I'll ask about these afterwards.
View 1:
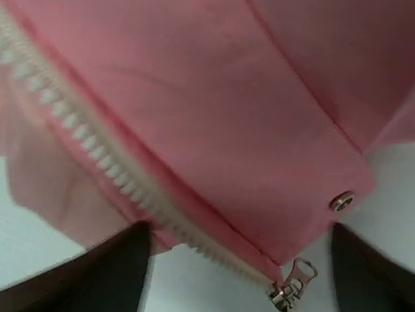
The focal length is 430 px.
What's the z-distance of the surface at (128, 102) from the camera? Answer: 11.0 centimeters
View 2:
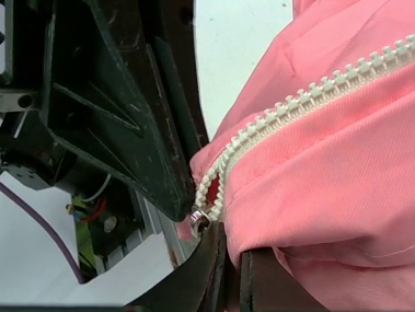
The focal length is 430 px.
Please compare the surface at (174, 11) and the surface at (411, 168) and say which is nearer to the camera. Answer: the surface at (411, 168)
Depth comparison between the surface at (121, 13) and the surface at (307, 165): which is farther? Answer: the surface at (121, 13)
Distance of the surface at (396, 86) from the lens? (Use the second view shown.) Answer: 14.1 centimeters
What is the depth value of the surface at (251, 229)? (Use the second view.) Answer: 12.5 centimeters
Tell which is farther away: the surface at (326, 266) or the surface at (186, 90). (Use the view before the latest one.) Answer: the surface at (326, 266)
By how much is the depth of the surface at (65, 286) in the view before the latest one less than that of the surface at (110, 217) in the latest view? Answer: 41.5 centimeters
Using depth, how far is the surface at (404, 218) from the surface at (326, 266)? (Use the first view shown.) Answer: 4.3 centimeters
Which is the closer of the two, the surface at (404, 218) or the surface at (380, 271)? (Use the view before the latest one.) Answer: the surface at (380, 271)
